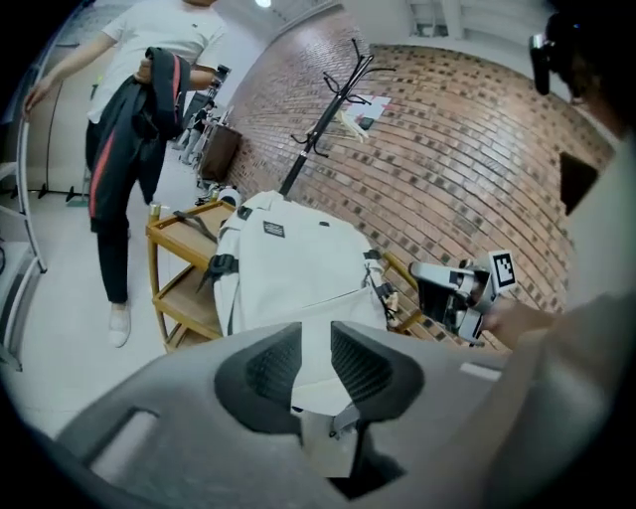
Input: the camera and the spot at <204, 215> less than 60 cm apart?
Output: Yep
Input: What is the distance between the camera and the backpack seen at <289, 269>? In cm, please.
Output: 23.0
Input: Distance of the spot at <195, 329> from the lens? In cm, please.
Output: 29.2
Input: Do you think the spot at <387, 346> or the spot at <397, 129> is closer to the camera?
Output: spot at <387, 346>
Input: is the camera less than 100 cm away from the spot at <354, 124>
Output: Yep
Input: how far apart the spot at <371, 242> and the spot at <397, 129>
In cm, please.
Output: 72.6
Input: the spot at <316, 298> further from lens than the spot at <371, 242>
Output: Nope
